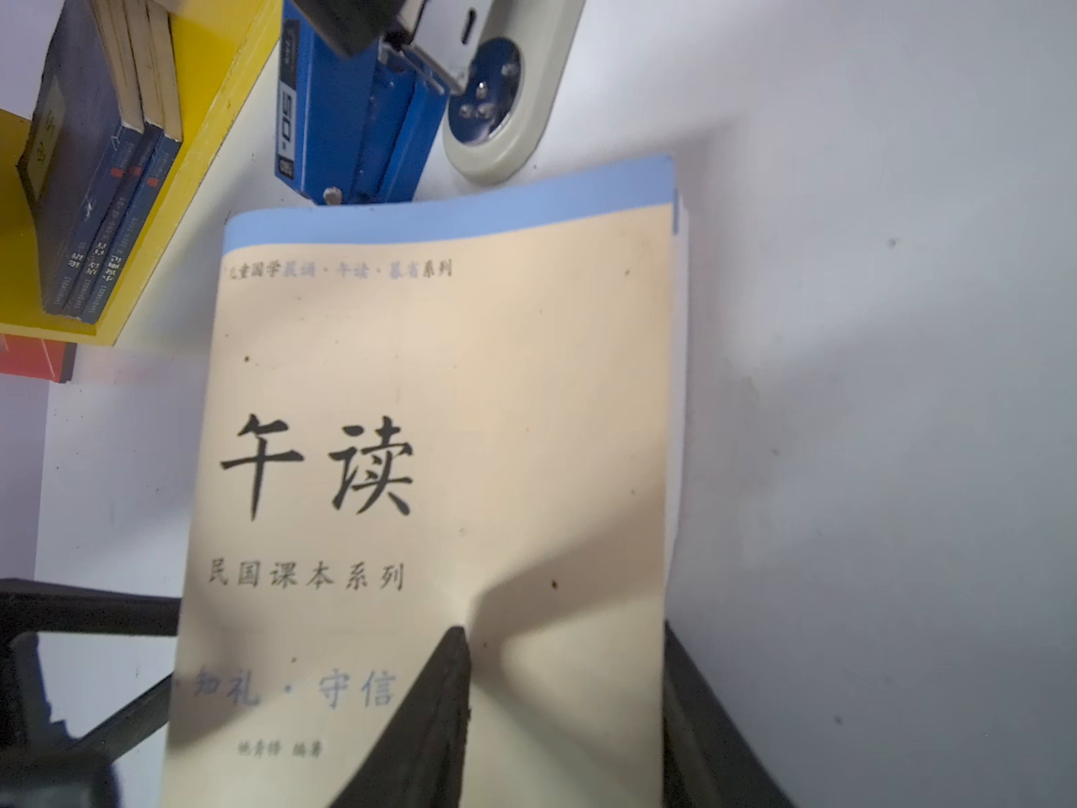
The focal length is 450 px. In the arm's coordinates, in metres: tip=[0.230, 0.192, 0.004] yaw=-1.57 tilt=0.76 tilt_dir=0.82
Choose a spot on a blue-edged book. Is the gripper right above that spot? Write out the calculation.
Blue-edged book: at (83, 139)
Spot straight below the gripper: (555, 653)
Offset right in the image ~ -0.362 m
Offset up in the image ~ 0.208 m
Image right, in the arm's axes = (cos(yaw), sin(yaw)) = (cos(-1.57), sin(-1.57)) = (0.001, -1.000)
Image up, in the arm's axes = (-sin(yaw), cos(yaw)) = (1.000, 0.001)
Move = offset right * image right + offset up * image up = -0.362 * (0.001, -1.000) + 0.208 * (1.000, 0.001) = (0.208, 0.362) m
Target = tip + move = (0.230, 0.192) + (0.208, 0.362) = (0.438, 0.554) m
Distance to move = sqrt(0.208**2 + 0.362**2) = 0.418 m
Lined up (within 0.02 m)? 0.418 >= 0.02, so no
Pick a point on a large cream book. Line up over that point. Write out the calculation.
Large cream book: at (441, 458)
Spot straight below the gripper: (555, 653)
Offset right in the image ~ -0.022 m
Offset up in the image ~ 0.038 m
Image right, in the arm's axes = (cos(yaw), sin(yaw)) = (cos(-1.57), sin(-1.57)) = (0.001, -1.000)
Image up, in the arm's axes = (-sin(yaw), cos(yaw)) = (1.000, 0.001)
Move = offset right * image right + offset up * image up = -0.022 * (0.001, -1.000) + 0.038 * (1.000, 0.001) = (0.038, 0.022) m
Target = tip + move = (0.230, 0.192) + (0.038, 0.022) = (0.268, 0.214) m
Distance to move = sqrt(0.038**2 + 0.022**2) = 0.044 m
Lined up before moving (within 0.02 m)? 0.044 >= 0.02, so no
